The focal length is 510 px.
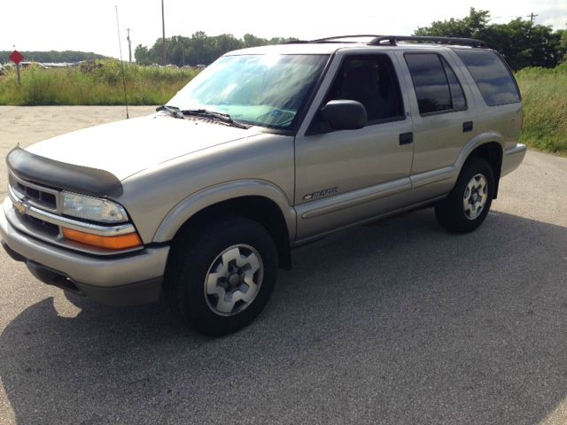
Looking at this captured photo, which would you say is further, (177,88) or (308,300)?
(177,88)

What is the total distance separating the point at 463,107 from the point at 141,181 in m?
3.33

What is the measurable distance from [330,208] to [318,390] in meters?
1.39

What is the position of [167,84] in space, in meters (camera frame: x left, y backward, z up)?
(5.55, -24.33, 6.15)

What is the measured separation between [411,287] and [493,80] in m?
2.61

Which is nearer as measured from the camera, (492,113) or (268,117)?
(268,117)

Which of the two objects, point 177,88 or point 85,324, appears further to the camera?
point 177,88

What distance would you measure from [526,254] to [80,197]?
156 inches

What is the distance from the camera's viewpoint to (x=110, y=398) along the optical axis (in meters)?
2.66

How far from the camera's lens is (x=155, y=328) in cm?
335

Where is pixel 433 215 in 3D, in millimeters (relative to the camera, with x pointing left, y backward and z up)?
(-1762, -5941, -36)

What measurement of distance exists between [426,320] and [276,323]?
40.9 inches

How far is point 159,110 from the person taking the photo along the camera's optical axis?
423cm

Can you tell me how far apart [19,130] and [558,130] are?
41.3 ft

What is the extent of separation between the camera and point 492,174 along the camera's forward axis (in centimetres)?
529

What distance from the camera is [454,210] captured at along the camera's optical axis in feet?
16.5

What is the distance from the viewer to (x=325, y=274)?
14.0 ft

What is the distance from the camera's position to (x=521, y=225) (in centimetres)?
563

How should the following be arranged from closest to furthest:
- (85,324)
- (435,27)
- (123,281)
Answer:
(123,281) → (85,324) → (435,27)

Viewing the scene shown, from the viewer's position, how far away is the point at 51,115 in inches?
618

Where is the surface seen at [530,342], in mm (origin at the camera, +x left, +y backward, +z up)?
(-1585, -3254, -834)

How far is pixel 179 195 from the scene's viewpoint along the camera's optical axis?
2.82 m

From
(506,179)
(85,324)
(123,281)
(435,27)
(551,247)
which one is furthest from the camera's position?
(435,27)
